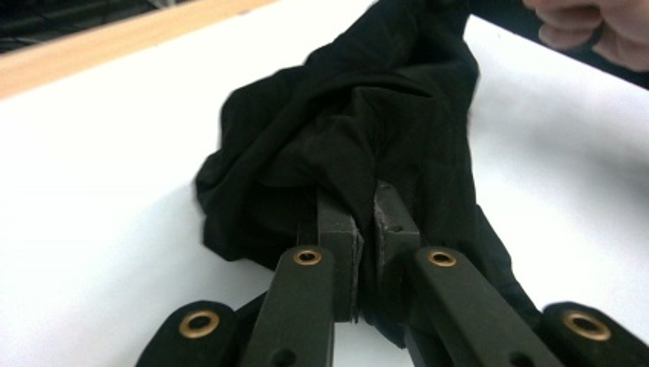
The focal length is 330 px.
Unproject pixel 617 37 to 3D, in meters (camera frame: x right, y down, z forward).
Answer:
(0.221, -0.111, 0.249)

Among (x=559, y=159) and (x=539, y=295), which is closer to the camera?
(x=539, y=295)

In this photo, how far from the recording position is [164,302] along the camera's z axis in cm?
18.5

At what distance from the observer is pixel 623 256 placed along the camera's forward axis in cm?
25.3

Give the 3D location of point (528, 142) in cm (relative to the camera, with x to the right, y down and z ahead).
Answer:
(19.9, -4.0, 32.2)

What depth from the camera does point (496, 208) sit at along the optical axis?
10.40 inches

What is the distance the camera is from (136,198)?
0.223 meters

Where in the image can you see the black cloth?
[360, 130]

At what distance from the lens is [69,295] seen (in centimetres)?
18.0

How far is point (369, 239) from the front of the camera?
9.3cm

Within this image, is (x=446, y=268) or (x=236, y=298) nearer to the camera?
(x=446, y=268)

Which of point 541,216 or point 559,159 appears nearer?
point 541,216

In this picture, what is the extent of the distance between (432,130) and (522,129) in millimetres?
243

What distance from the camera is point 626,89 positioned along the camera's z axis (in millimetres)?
413

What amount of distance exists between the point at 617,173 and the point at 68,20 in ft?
6.294

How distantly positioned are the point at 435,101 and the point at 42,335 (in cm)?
22.4

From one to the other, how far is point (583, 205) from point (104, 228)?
0.366 meters

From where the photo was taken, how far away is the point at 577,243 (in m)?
0.254
